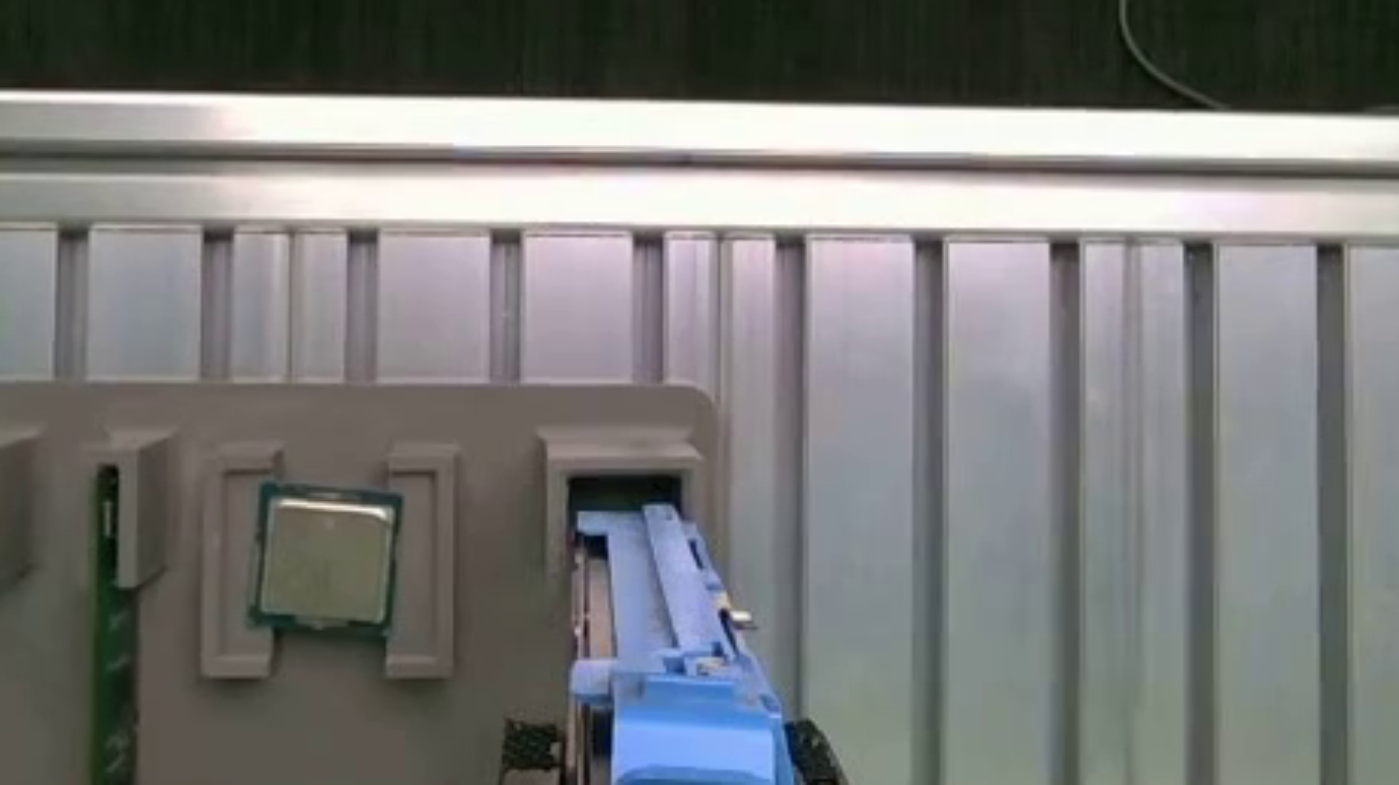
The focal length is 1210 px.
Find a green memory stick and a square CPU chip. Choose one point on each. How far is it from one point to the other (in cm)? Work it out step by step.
Green memory stick: pixel (107, 683), depth ≈ 29.8 cm
Square CPU chip: pixel (329, 558), depth ≈ 30.9 cm
Offset in the image plane ≈ 6.0 cm
Depth offset = 30.9 - 29.8 = 1.1 cm
Distance = sqrt(offset in the image plane^2 + depth offset^2) = sqrt(6.0^2 + 1.1^2) = 6.1 cm
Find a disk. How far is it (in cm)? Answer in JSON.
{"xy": [676, 716], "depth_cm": 13.5}
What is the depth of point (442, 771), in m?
0.318
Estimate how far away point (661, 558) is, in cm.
21.2
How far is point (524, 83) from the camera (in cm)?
116.8
